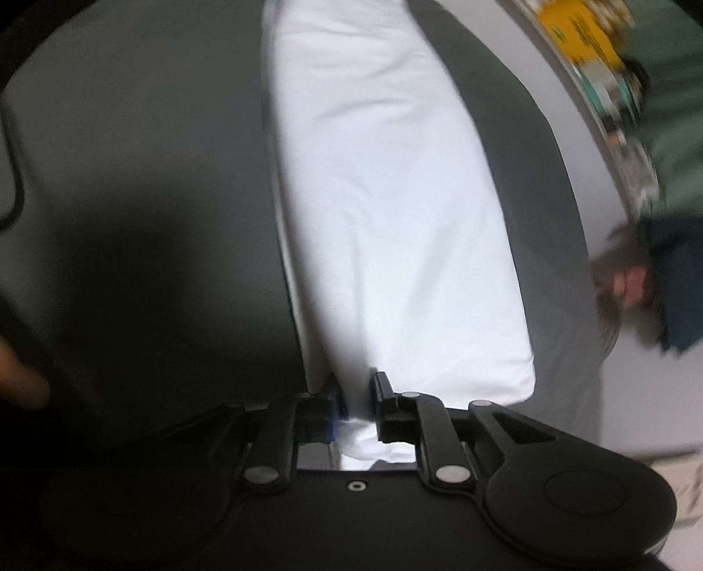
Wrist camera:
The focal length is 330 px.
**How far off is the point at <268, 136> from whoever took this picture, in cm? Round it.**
16 cm

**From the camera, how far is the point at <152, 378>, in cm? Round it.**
11 cm

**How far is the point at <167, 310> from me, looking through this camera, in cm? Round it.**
12 cm

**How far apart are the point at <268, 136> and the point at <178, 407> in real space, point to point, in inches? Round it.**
6 in

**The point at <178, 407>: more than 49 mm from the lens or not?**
yep

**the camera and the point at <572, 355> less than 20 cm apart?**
nope

